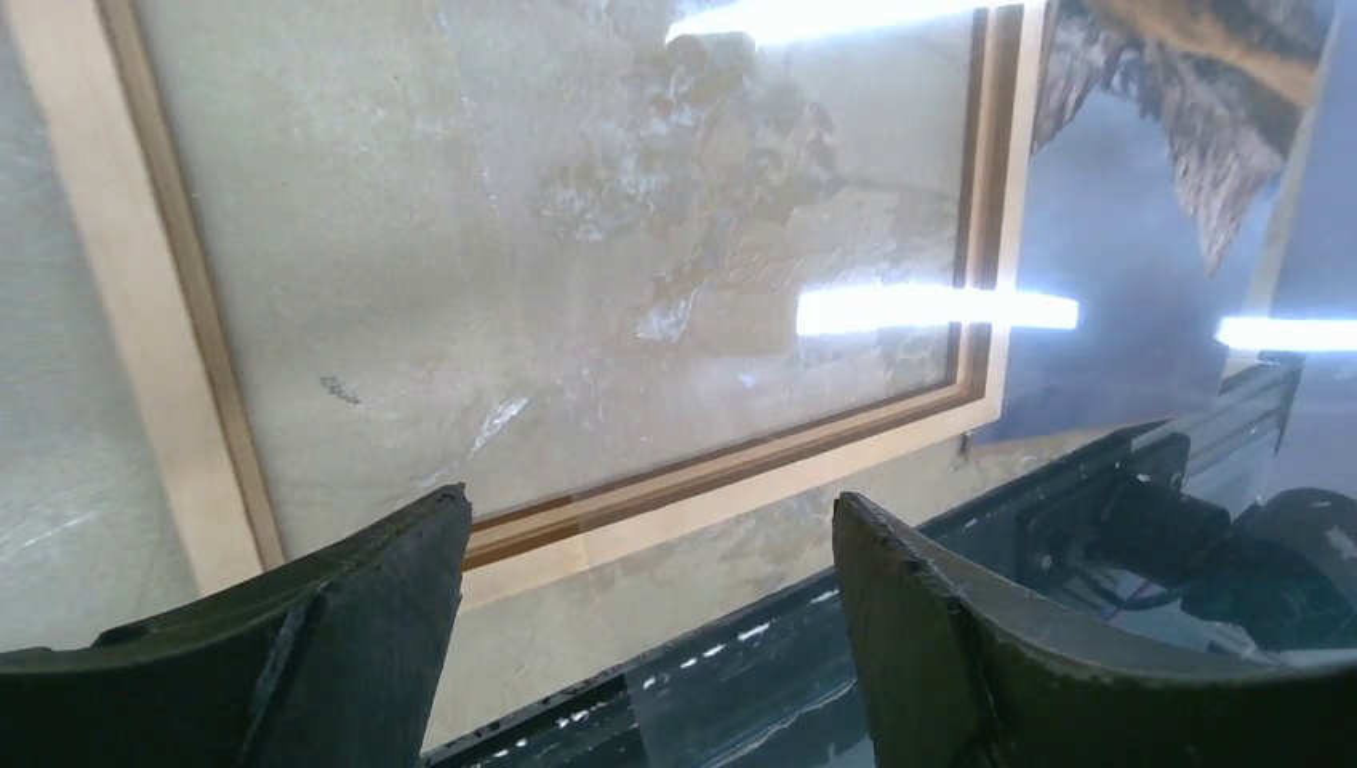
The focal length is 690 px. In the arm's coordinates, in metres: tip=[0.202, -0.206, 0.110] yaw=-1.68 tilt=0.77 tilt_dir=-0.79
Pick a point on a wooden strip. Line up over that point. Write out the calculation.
Wooden strip: at (63, 44)
Spot straight below the gripper: (509, 394)
Error right in the image: about -0.096 m
Error up in the image: about 0.094 m
Image right, in the arm's axes = (cos(yaw), sin(yaw)) = (cos(-1.68), sin(-1.68)) = (-0.109, -0.994)
Image up, in the arm's axes = (-sin(yaw), cos(yaw)) = (0.994, -0.109)
Move = error right * image right + error up * image up = -0.096 * (-0.109, -0.994) + 0.094 * (0.994, -0.109) = (0.104, 0.085) m
New position = tip + move = (0.202, -0.206) + (0.104, 0.085) = (0.306, -0.121) m
Distance to move = sqrt(0.104^2 + 0.085^2) = 0.134 m
Lined up before the move (within 0.02 m)? 0.134 >= 0.02, so no
